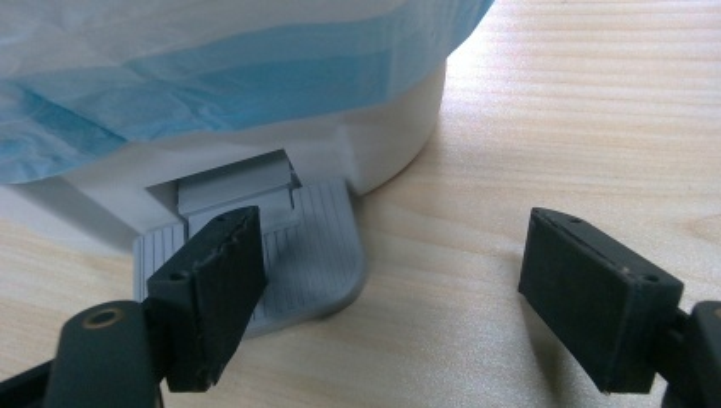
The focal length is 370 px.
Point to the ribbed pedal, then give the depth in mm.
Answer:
(310, 255), 97 mm

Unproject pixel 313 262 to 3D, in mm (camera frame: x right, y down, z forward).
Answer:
(-12, 15, 96)

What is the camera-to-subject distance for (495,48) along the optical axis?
6.45 inches

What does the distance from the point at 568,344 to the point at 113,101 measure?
10.4 cm

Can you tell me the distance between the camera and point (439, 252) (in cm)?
11.7

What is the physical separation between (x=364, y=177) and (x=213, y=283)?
0.224 ft

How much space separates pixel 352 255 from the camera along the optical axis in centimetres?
10.9

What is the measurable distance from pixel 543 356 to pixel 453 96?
0.10m

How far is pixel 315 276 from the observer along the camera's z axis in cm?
9.6

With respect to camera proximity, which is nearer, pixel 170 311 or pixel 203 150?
pixel 170 311

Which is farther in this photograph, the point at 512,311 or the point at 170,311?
the point at 512,311

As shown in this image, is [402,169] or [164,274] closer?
[164,274]

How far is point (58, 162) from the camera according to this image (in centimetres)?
8.2

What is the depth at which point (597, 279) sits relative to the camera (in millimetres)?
66

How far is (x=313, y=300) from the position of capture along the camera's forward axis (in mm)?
102

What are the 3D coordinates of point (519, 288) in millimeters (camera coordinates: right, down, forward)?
(45, 24, 105)

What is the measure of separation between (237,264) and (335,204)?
0.136ft

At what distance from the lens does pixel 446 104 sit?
150 millimetres
